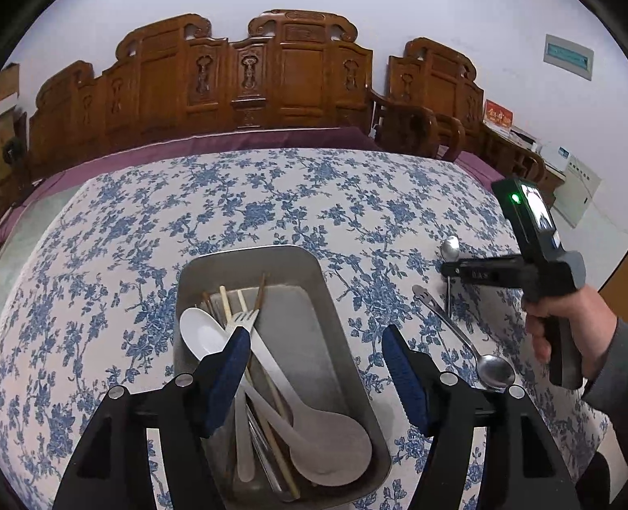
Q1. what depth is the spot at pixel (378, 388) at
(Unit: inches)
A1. 7.4in

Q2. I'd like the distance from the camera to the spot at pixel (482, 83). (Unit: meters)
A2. 1.049m

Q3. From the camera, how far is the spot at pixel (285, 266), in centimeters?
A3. 24.1cm

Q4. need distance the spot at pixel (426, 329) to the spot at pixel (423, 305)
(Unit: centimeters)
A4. 3.1cm

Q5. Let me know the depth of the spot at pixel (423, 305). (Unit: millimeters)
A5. 258mm

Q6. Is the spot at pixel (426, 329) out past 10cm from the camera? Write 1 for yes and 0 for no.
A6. 1

